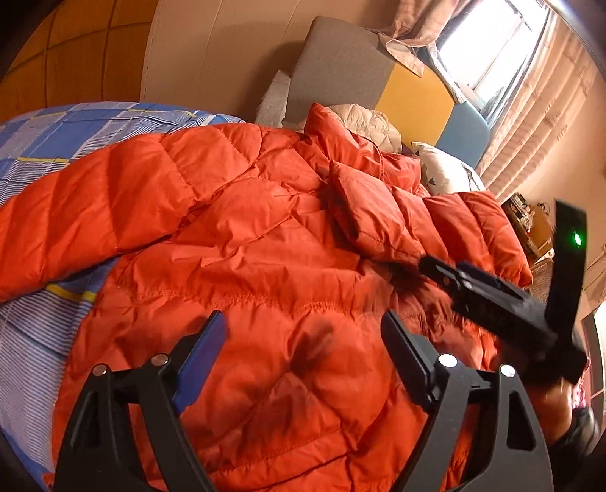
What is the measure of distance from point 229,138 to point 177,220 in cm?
14.0

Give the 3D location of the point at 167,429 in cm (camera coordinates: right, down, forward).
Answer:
(-3.6, 4.7, 4.1)

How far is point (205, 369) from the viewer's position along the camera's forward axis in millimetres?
83

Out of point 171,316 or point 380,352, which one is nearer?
point 171,316

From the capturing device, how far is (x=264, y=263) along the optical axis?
15.6cm

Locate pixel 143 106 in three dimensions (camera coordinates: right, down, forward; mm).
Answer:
(-284, -264, 283)

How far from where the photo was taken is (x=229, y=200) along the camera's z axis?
0.586ft

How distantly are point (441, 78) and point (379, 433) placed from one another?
130.6cm

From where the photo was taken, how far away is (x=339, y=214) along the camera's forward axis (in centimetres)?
22.1

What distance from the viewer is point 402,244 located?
199 millimetres

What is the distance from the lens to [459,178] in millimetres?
738

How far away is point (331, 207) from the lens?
0.234 metres

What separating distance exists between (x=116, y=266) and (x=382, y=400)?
21.0 centimetres

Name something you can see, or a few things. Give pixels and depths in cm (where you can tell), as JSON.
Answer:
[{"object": "curtained window", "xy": [503, 49]}, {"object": "blue checked sheet", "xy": [57, 133]}, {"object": "pillow", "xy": [443, 170], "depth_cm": 71.8}, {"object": "orange puffer jacket", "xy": [265, 242], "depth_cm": 17.1}]

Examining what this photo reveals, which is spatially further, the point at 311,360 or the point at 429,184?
the point at 429,184

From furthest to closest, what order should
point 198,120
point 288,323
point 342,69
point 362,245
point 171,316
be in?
point 342,69
point 198,120
point 362,245
point 288,323
point 171,316

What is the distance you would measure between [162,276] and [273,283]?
7.3 cm

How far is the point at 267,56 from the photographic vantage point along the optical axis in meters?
0.883
